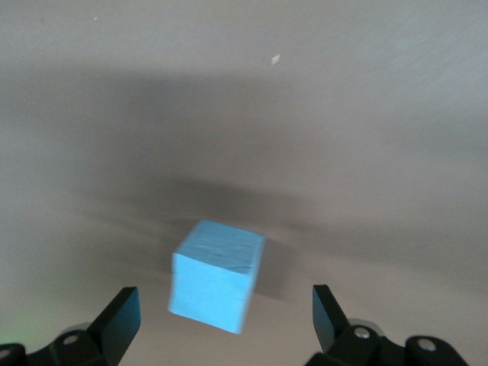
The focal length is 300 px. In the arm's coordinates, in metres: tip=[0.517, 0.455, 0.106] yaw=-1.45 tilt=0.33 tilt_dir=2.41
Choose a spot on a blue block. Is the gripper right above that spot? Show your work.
Blue block: pixel (216, 262)
Going straight down, the gripper lands at: (261, 213)
Offset right in the picture ≈ -0.021 m
Offset up in the picture ≈ -0.012 m
Picture right, in the arm's axes = (cos(yaw), sin(yaw)) = (cos(-1.45), sin(-1.45)) = (0.121, -0.993)
Picture up, in the arm's axes = (-sin(yaw), cos(yaw)) = (0.993, 0.121)
Move = offset right × picture right + offset up × picture up = -0.021 × (0.121, -0.993) + (-0.012) × (0.993, 0.121) = (-0.014, 0.019) m
Target = tip + move = (0.517, 0.455) + (-0.014, 0.019) = (0.503, 0.474) m
Distance to move = √((-0.014)² + 0.019²) = 0.024 m
Lined up (within 0.02 m)? 0.024 ≥ 0.02, so no
